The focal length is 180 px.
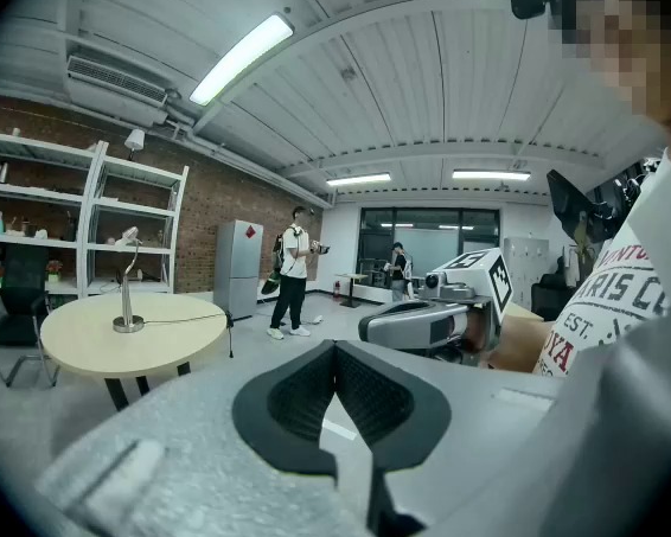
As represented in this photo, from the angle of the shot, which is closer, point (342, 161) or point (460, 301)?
point (460, 301)

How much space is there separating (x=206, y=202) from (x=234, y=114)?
135.1cm

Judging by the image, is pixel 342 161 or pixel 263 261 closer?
pixel 342 161

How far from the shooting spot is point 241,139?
224.0cm

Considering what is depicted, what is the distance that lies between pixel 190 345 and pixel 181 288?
229.7 centimetres

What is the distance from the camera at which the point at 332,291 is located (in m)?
4.99

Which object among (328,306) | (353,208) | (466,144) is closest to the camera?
(466,144)

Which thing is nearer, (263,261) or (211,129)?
(211,129)

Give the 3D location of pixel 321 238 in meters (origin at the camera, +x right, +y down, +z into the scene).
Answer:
(-0.396, -0.865, 5.132)

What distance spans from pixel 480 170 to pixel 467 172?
203mm

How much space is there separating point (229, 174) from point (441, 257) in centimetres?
479.4

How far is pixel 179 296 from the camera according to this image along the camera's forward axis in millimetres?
1032

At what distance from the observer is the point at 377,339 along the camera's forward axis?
0.516 feet

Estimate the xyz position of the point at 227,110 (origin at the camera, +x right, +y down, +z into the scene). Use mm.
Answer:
(-1379, -2002, 1563)

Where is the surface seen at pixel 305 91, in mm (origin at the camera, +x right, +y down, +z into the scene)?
(-307, -1875, 1379)

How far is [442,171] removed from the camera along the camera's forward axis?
2775mm

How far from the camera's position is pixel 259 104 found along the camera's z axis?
60.58 inches

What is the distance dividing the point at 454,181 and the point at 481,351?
4.16 metres

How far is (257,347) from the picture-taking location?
6.178 feet

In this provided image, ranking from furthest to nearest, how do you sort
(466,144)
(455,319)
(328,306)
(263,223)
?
(328,306)
(263,223)
(466,144)
(455,319)

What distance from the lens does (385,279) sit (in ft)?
14.62

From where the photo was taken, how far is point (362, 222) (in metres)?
4.81

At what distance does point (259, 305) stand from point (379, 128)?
3592mm
